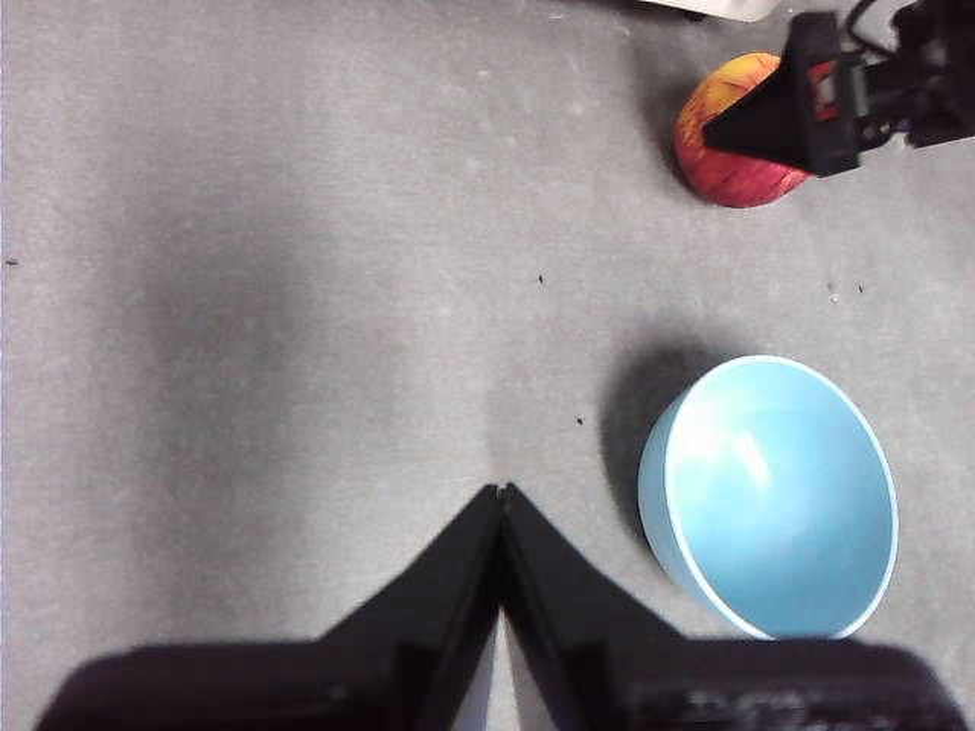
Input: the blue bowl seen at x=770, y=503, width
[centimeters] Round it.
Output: 12
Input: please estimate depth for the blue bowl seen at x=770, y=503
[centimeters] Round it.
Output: 34
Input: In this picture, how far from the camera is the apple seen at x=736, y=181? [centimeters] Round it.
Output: 36
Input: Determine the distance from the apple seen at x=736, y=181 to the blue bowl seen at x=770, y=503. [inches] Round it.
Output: 7
